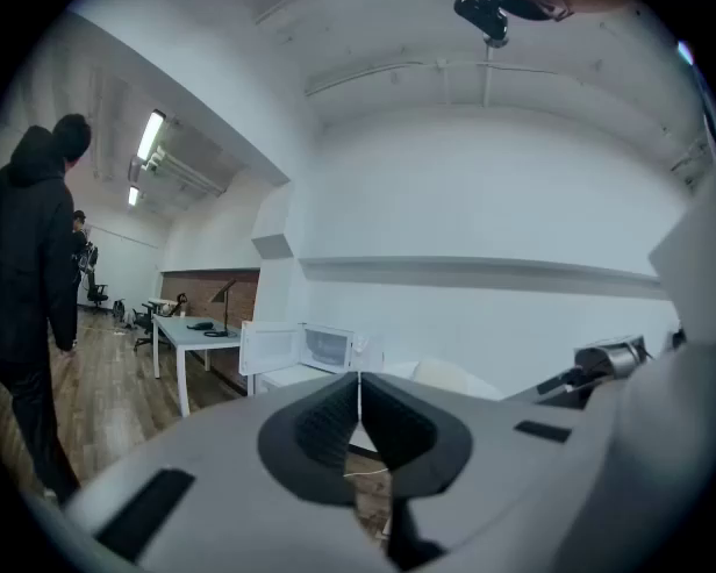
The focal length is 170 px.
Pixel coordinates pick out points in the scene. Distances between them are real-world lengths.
Next, the distance between the point at column 265, row 176 and the point at column 508, row 202.
=> I get 1.83 metres.
What's the camera's distance to the point at column 508, row 202?
=> The point at column 508, row 202 sits about 0.82 metres away.
Work out how far the point at column 242, row 172 is from the camera's viewpoint.
=> 2.26 metres from the camera.
Please compare the point at column 237, row 357 and the point at column 414, row 326 and say which is nearer to the camera.
=> It's the point at column 414, row 326.
